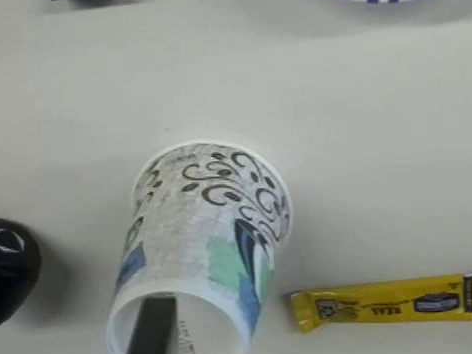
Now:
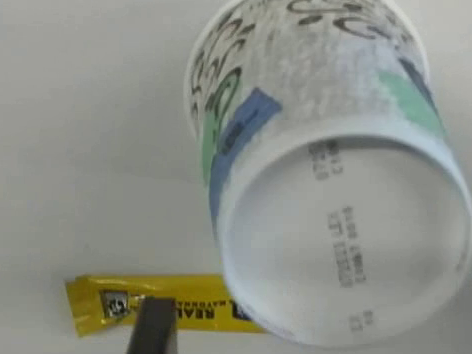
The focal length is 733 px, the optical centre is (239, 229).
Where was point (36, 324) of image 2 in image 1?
[269, 326]
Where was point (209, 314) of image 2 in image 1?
[397, 310]
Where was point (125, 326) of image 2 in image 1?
[333, 322]
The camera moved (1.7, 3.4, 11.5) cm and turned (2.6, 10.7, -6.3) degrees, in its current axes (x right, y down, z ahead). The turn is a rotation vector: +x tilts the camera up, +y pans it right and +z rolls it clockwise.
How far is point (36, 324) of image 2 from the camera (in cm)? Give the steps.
In image 1: (269, 326)
Lens distortion: small
With the camera's turn undone = (269, 326) rotated by (-2.6, -10.7, 6.3) degrees = (118, 357)
Shift in x = 118 − 36 = 82 px
Pixels from centre = 118 − 239 = -121 px
Depth = (focal length × move right − pixels from centre × move ahead) ÷ shift = (733 × 1.7 − (-121) × 11.5) ÷ 82 = (1246.1 − (-1391.5)) ÷ 82 = 2637.6 ÷ 82 = 32.2 cm
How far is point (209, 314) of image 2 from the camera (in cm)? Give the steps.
In image 1: (397, 310)
Lens distortion: small
With the camera's turn undone = (397, 310) rotated by (-2.6, -10.7, 6.3) degrees = (247, 351)
Shift in x = 247 − 209 = 38 px
Pixels from centre = 247 − 239 = 8 px
Depth = (focal length × move right − pixels from centre × move ahead) ÷ shift = (733 × 1.7 − 8 × 11.5) ÷ 38 = (1246.1 − 92) ÷ 38 = 1154.1 ÷ 38 = 30.4 cm
